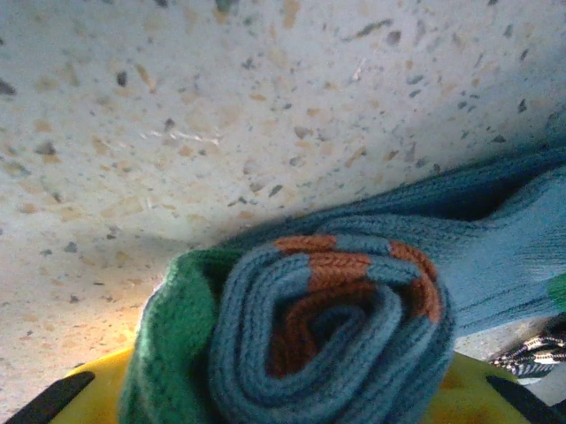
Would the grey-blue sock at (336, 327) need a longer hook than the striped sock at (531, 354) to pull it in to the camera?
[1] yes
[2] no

[2]

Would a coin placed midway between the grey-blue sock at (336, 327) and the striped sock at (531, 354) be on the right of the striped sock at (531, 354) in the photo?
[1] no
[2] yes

[1]

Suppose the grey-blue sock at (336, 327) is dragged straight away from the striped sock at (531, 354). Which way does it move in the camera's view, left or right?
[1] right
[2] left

[2]

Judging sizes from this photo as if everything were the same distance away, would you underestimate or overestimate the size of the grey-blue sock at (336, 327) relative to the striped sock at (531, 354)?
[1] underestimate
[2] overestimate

[2]

